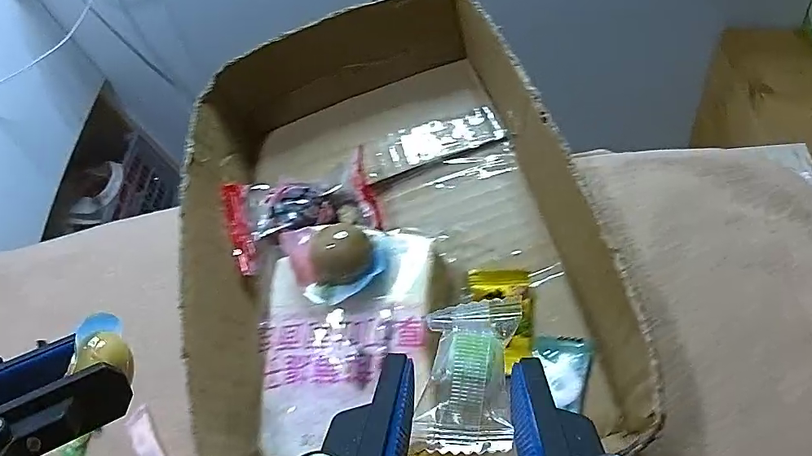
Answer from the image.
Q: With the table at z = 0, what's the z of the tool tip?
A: The drop is 9 centimetres.
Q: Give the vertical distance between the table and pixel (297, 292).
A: Its height is 4 centimetres.
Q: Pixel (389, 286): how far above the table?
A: It's 4 centimetres up.
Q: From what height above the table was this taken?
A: The camera is at 22 centimetres.
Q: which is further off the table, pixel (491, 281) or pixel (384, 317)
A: Pixel (384, 317) is higher.
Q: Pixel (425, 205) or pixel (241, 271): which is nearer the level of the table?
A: It's pixel (425, 205).
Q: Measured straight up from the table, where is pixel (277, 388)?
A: Its height is 4 centimetres.
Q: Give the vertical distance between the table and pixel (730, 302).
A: It's 0 centimetres up.
